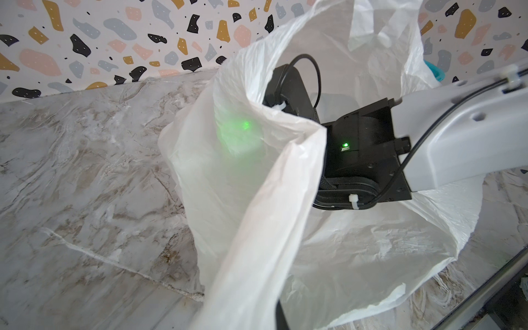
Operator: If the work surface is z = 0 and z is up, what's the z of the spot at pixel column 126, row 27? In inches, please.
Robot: 4.0
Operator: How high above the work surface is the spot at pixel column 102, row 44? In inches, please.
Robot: 3.0
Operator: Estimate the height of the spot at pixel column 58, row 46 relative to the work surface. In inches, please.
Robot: 3.2
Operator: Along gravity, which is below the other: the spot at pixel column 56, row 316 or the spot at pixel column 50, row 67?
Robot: spot at pixel column 56, row 316
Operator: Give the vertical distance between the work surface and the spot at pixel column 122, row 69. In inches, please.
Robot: 0.7
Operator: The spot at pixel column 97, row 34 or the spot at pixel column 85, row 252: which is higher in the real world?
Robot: spot at pixel column 97, row 34
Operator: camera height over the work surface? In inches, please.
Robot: 12.8
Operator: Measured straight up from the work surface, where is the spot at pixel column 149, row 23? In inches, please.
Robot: 4.2
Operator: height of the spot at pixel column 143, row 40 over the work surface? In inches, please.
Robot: 2.9
